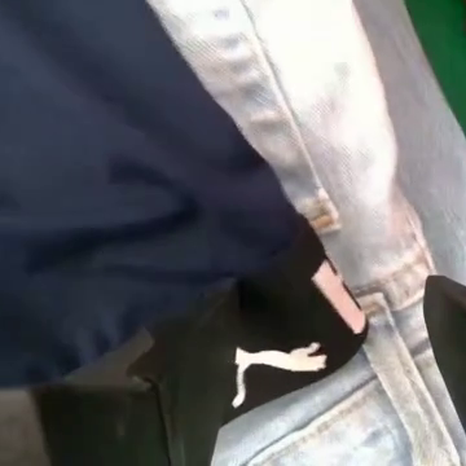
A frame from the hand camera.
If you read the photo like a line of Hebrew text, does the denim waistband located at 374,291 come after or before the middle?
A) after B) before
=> B) before
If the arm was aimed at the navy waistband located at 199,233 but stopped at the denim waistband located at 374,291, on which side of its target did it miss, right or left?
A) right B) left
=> A) right
